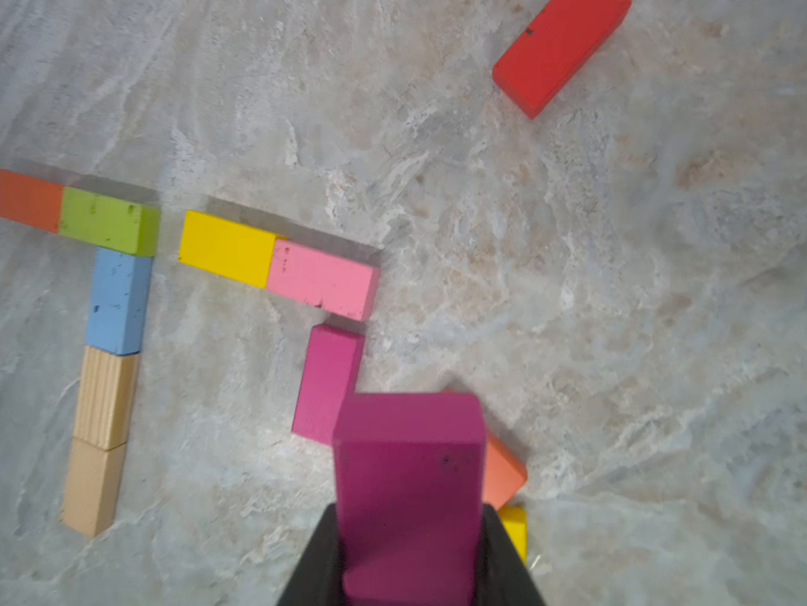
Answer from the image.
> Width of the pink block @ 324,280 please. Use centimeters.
2.8 centimeters wide.
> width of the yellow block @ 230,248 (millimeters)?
I'd put it at 31 millimeters.
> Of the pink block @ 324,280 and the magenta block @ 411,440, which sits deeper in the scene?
The pink block is the more distant one.
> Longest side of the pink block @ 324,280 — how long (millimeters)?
63 millimeters.
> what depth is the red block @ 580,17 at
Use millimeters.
Estimated at 194 millimeters.
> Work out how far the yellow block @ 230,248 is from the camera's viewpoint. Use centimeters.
About 23.5 centimeters from the camera.
